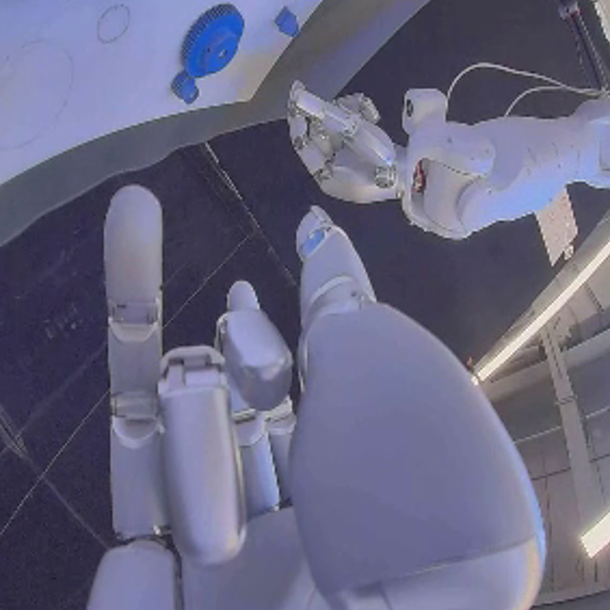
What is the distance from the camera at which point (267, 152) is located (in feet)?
3.186

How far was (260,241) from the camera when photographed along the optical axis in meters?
1.086

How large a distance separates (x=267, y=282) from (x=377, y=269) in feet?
1.351

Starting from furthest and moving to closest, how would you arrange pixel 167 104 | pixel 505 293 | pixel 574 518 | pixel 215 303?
pixel 574 518, pixel 505 293, pixel 215 303, pixel 167 104

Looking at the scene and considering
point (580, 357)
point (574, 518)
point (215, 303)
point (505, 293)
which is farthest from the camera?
point (580, 357)

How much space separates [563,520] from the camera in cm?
156.6

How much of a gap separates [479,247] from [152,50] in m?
1.156

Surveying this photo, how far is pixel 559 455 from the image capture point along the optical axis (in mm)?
1857

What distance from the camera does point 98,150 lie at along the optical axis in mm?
219

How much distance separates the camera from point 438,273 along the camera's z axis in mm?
1065

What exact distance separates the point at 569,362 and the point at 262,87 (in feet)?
10.746

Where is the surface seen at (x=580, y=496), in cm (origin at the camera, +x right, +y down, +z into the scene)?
(188.0, 103.6, 125.4)

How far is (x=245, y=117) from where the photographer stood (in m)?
0.444

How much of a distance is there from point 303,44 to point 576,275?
2627 millimetres

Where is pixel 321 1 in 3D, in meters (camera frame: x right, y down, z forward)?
(0.013, -0.299, 0.289)

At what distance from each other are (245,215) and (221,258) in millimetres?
193

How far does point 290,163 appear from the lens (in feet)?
3.209

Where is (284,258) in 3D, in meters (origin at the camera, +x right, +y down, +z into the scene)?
(-0.077, -0.139, 1.092)

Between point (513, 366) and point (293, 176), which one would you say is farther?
point (513, 366)

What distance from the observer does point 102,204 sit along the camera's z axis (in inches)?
28.08

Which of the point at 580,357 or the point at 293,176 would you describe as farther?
the point at 580,357

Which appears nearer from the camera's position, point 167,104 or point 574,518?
point 167,104

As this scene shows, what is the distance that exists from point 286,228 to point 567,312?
2908 mm
